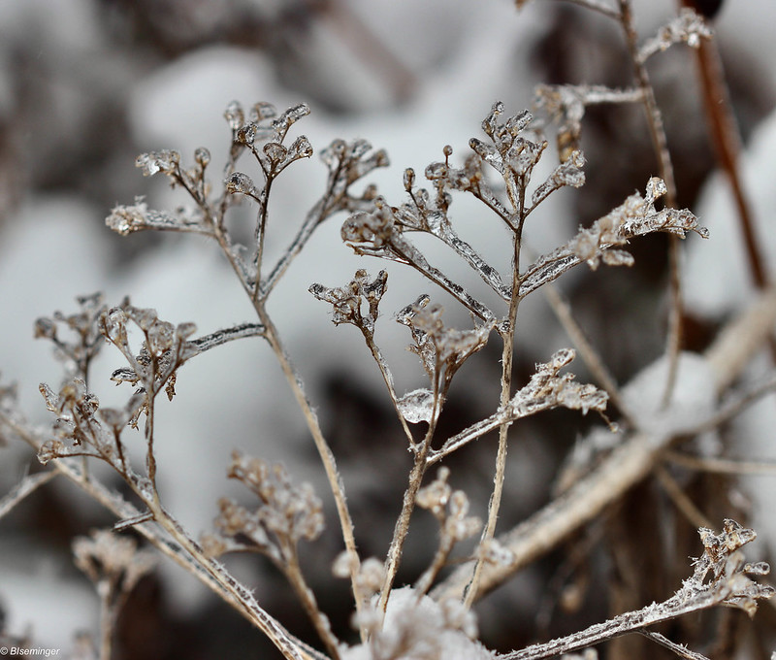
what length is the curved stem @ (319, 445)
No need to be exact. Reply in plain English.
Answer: The longest side of the curved stem @ (319, 445) is approximately 3 centimeters.
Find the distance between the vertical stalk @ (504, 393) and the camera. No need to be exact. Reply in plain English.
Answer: The estimated depth of the vertical stalk @ (504, 393) from the camera is 7 centimeters.
